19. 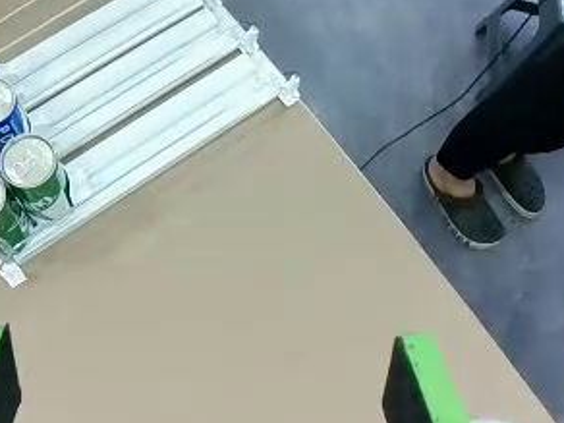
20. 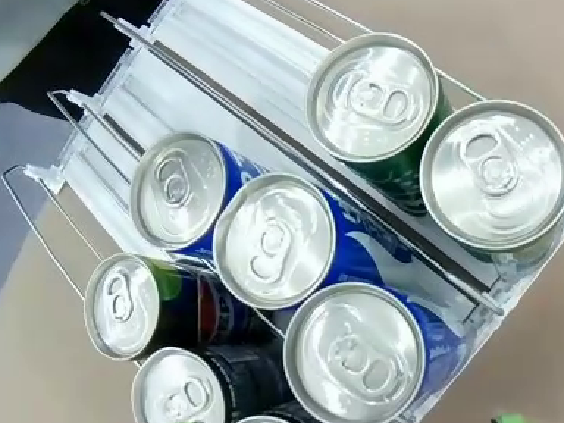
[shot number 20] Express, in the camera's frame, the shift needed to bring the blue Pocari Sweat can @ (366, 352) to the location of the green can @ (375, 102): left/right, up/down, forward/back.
0.1 inches right; 3.5 inches up; 0.3 inches forward.
